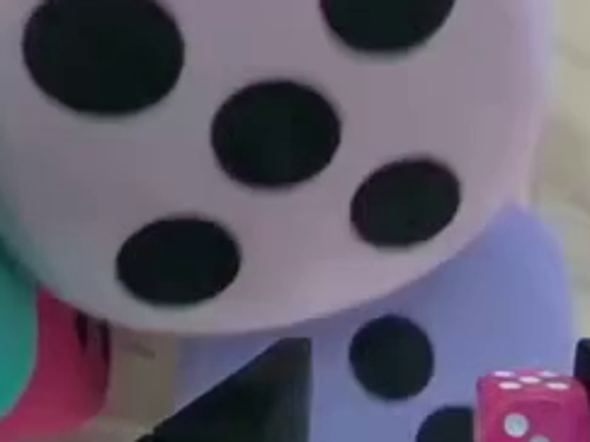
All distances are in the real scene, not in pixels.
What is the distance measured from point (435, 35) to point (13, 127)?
0.05 meters

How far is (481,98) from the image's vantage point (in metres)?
0.10

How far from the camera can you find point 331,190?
0.350ft

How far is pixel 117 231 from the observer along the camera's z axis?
10.3cm

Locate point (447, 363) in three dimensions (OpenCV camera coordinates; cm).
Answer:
(3.0, 2.8, 15.3)

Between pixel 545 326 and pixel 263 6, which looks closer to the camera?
pixel 263 6

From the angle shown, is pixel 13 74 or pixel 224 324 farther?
pixel 224 324

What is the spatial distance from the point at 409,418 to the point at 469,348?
1.8 centimetres

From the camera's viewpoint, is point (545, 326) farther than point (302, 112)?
Yes

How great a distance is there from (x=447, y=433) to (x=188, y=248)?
7.2 centimetres

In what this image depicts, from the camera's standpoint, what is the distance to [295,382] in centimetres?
9.2

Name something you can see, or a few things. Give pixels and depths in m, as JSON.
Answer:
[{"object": "tiny magenta die", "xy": [532, 431], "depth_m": 0.094}, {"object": "pink die", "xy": [227, 64], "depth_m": 0.093}]

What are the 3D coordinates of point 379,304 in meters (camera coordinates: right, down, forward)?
(0.017, 0.016, 0.152)

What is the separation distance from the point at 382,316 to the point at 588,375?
5.8 centimetres

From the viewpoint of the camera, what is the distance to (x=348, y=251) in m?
0.11

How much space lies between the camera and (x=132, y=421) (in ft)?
0.74

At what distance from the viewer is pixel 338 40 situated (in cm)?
9.3

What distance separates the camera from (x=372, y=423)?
149 millimetres
